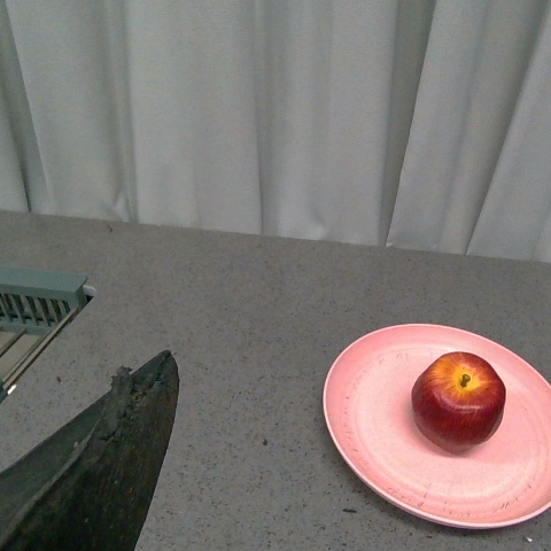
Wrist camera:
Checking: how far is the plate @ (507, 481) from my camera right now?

0.387 m.

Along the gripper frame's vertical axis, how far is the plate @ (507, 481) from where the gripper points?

0.274 m down.

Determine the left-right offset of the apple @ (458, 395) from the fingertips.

0.103 m to the right.

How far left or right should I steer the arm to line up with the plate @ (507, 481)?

0.149 m to the right.

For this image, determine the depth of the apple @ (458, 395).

0.377 m.

